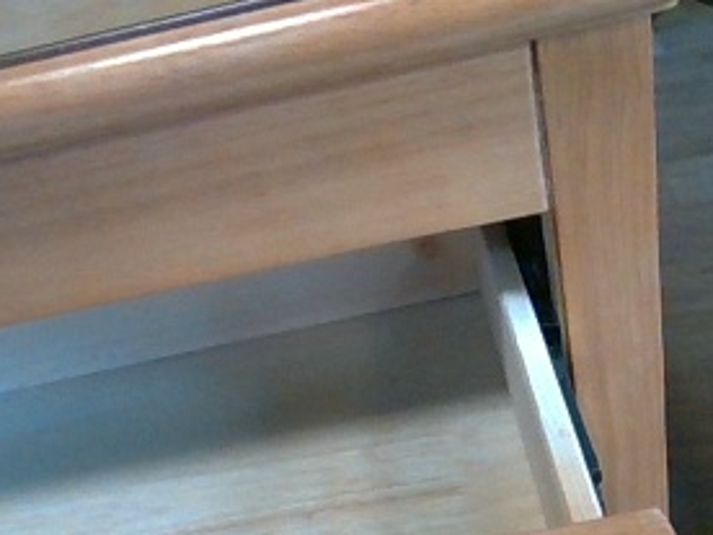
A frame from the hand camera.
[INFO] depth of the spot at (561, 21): 317 mm
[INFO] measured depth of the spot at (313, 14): 313 mm
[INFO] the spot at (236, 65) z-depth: 315 mm
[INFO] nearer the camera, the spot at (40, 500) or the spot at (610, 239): the spot at (610, 239)
